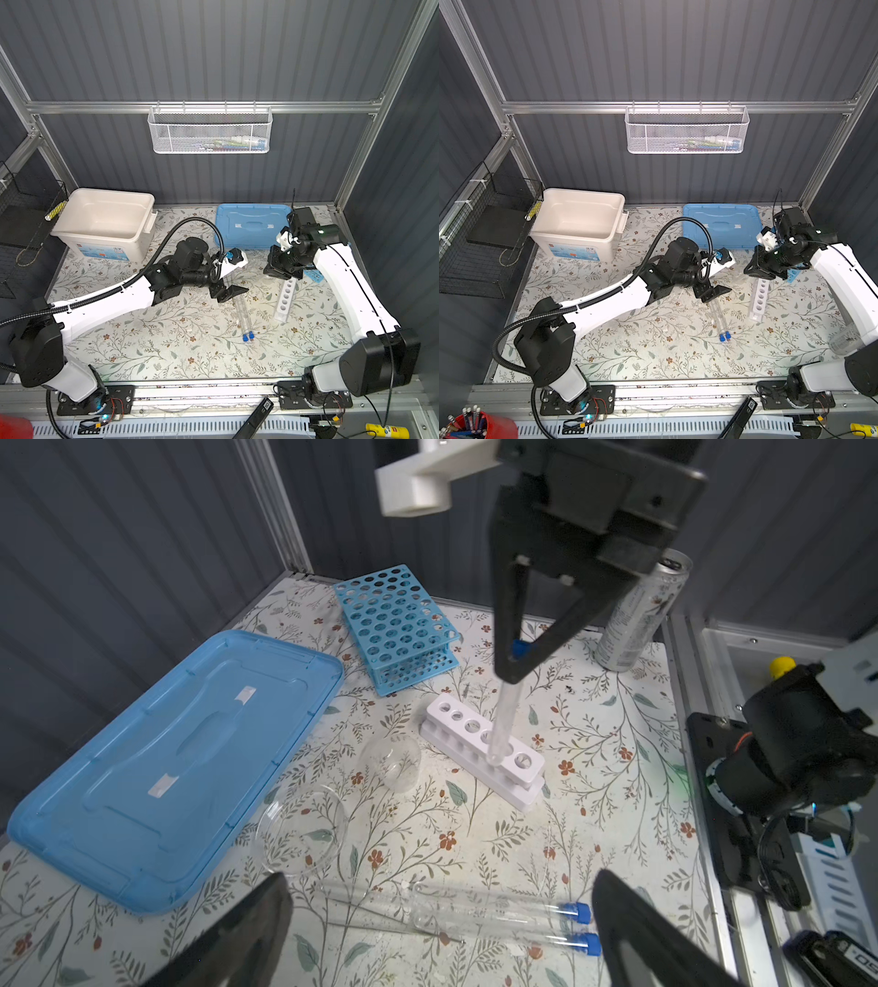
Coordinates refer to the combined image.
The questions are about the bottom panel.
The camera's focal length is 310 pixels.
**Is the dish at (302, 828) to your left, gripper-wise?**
Yes.

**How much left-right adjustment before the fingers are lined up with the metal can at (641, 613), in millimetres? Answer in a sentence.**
In the left-right direction, the metal can at (641, 613) is displaced from the claw by 254 mm right.

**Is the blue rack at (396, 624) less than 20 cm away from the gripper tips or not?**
No.

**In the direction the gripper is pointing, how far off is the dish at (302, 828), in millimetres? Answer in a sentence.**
The remaining forward travel before the fingers are even with the dish at (302, 828) is 189 mm.

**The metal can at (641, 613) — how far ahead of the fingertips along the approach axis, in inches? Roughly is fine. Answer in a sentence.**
Measured along the approach axis, the fingertips are short of the metal can at (641, 613) by 13 in.

